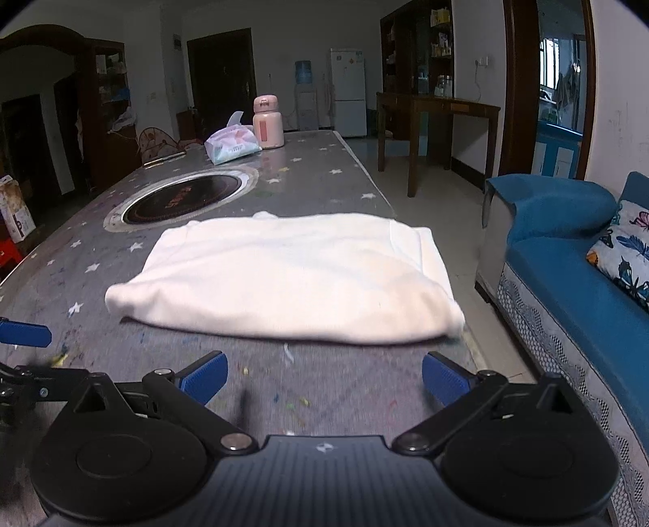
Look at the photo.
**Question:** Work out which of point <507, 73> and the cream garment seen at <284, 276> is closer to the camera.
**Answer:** cream garment seen at <284, 276>

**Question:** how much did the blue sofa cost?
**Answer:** i can't tell the sofa's price from a photo.

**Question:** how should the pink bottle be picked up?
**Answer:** grip it firmly around the body and keep it upright in case there's liquid inside.

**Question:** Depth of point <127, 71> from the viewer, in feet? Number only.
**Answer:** 9

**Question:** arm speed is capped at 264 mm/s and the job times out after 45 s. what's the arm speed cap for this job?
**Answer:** the arm speed is capped at 264 mm/s.

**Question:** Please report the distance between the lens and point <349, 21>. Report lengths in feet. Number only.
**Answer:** 11

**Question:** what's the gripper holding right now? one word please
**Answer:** nothing

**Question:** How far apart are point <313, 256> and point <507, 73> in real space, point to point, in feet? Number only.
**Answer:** 8

